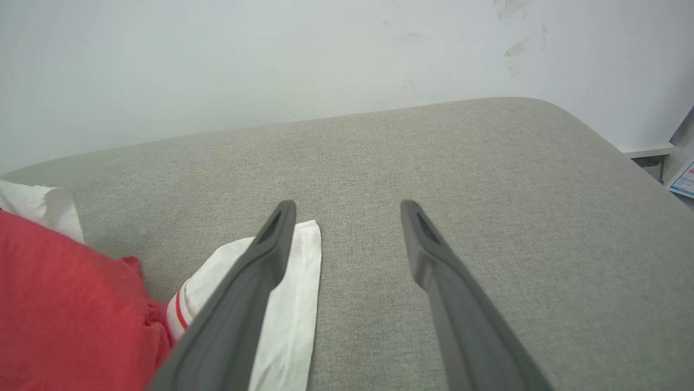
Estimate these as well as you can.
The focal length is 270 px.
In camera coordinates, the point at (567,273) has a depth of 20 centimetres.
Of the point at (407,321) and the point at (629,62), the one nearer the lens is the point at (407,321).
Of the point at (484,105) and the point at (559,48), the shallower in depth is the point at (484,105).
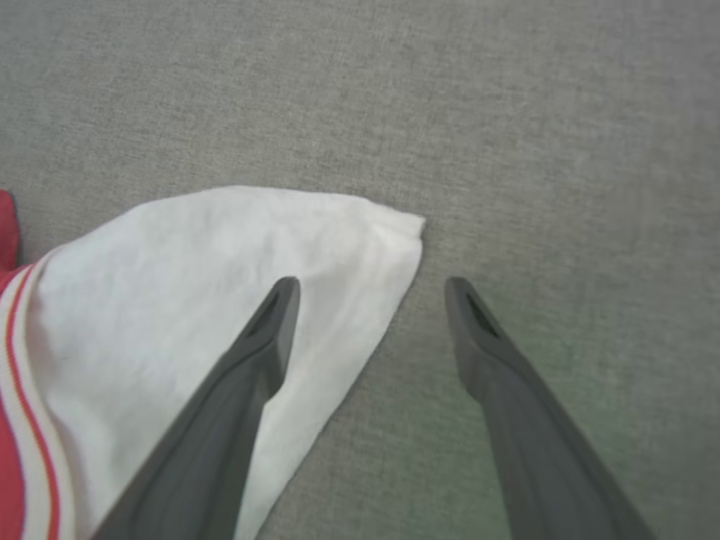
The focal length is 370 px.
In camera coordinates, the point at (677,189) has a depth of 12 centimetres.
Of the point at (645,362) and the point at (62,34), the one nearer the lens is the point at (645,362).
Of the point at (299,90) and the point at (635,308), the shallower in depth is the point at (635,308).
